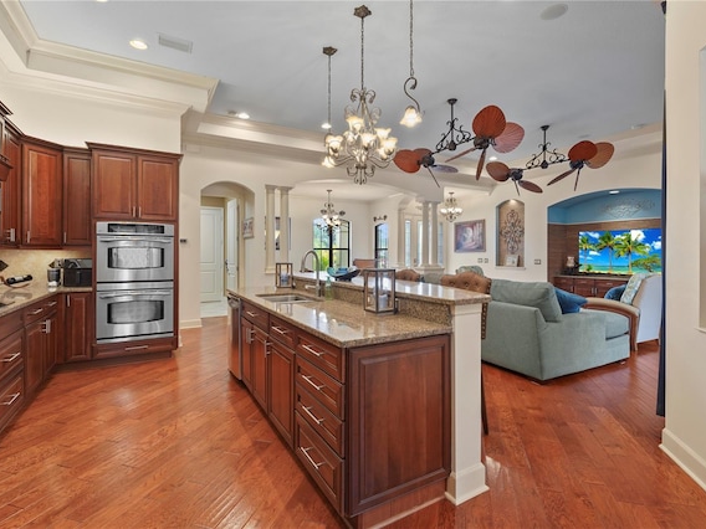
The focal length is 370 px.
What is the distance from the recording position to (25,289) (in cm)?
367

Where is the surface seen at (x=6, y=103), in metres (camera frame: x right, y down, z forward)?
(-3.64, -1.70, 3.99)

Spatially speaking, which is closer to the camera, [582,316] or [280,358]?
[280,358]

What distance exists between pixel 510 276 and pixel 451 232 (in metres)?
2.56

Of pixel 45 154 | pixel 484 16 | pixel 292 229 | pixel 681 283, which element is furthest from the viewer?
pixel 292 229

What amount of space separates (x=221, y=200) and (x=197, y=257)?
3.41 metres

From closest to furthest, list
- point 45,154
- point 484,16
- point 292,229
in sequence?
point 484,16 → point 45,154 → point 292,229

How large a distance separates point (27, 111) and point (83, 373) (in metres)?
2.93

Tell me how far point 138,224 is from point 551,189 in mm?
8019

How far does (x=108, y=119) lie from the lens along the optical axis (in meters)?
4.50

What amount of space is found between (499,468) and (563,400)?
4.47ft

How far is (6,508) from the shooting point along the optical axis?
73.6 inches

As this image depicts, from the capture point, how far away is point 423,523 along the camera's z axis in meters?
1.71

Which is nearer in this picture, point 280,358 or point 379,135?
point 280,358

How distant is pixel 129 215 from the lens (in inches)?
163

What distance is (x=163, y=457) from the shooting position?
7.60ft

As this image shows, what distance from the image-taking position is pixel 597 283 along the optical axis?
24.9 feet

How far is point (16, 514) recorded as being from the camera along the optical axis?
5.99 ft

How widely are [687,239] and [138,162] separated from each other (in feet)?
16.2

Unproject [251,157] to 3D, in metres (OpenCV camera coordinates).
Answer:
(-1.75, -1.87, 6.42)

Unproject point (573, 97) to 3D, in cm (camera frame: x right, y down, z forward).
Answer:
(294, -223, 478)

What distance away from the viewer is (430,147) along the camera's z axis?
22.8ft
